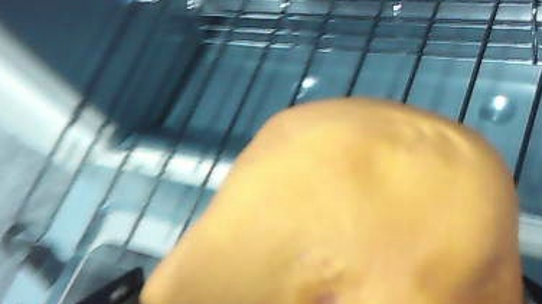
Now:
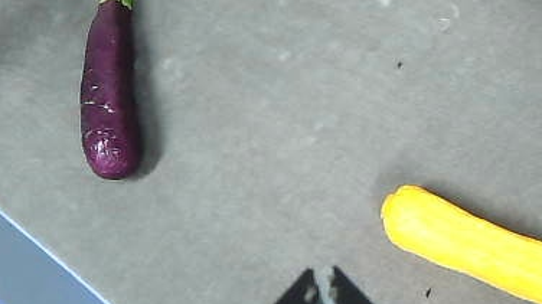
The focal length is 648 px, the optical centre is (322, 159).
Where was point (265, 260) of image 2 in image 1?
out of view
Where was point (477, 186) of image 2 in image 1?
out of view
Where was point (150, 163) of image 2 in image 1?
out of view
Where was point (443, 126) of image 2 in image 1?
out of view
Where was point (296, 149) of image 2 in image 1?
out of view
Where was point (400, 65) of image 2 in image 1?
out of view
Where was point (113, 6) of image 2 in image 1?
out of view
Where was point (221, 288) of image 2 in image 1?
out of view
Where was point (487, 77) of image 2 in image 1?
out of view
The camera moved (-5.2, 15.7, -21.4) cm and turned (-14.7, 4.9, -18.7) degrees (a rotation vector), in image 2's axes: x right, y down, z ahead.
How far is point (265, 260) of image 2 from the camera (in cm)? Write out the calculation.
Match in image 1: out of view, so can't triangulate
Depth ≈ 43.1 cm
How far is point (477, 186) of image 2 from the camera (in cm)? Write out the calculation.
Match in image 1: out of view, so can't triangulate
Depth ≈ 42.8 cm
